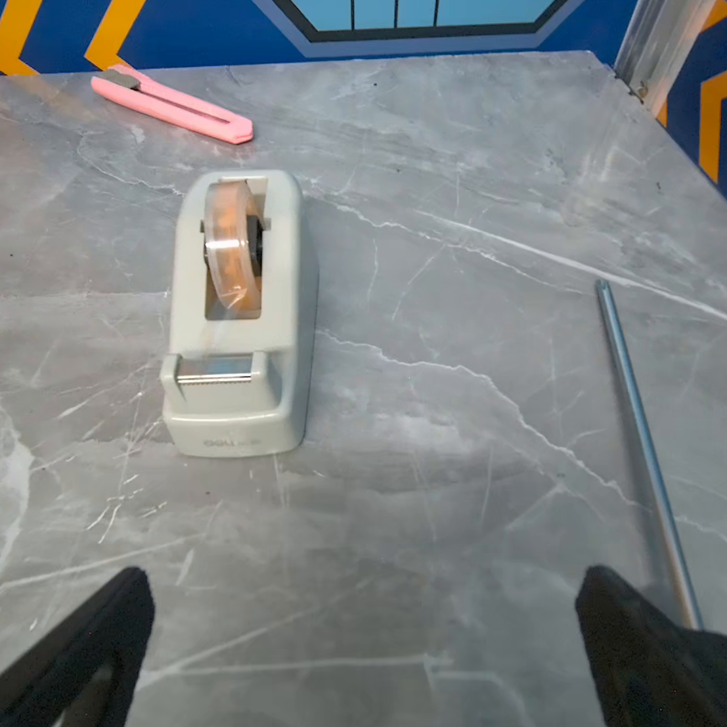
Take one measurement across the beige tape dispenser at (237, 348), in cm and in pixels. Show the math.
Actual span ≈ 11.8 cm
Opposite edges: (227, 456), (256, 170)
Apparent span = √((256 − 227)² + (456 − 170)²) = 287 px
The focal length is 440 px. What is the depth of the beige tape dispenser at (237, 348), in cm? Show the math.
Depth = focal length × actual span / apparent span = 440 × 11.8 / 287 = 18.1 cm
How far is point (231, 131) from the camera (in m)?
0.303
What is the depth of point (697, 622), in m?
0.140
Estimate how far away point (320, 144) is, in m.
0.309
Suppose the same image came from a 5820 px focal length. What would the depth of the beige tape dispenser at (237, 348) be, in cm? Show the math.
Depth = focal length × actual span / apparent span = 5820 × 11.8 / 287 = 239.3 cm
